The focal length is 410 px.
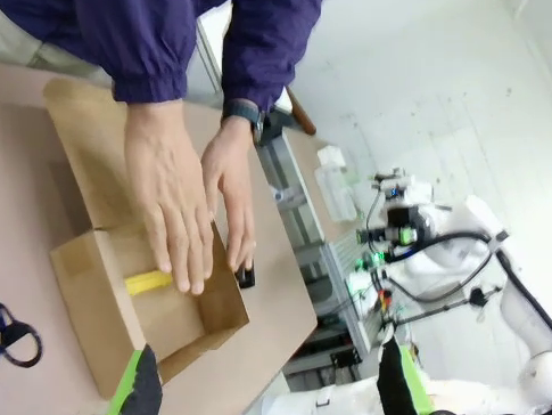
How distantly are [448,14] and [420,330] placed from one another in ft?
8.692

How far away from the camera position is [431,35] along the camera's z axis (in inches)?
118.11

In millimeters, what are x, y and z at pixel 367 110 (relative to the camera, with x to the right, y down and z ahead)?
(752, -799, 3275)

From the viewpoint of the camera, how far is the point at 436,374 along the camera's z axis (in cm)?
331.3

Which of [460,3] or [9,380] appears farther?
[460,3]

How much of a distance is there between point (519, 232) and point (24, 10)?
11.207 feet

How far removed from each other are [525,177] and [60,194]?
3.312 m

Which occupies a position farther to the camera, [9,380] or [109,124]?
[109,124]

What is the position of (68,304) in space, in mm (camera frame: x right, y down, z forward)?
(-234, 109, 418)

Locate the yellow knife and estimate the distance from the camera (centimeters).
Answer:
[149, 282], 54.4 centimeters

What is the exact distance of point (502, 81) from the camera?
285.2 cm

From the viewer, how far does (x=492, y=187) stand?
9.806ft

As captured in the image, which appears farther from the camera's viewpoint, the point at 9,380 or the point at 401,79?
the point at 401,79

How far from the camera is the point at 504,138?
2909 millimetres

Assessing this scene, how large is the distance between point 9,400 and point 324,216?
1.775m

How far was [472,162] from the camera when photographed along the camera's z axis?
3.029 meters

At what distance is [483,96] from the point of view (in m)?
2.929

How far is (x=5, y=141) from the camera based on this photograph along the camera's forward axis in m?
0.410
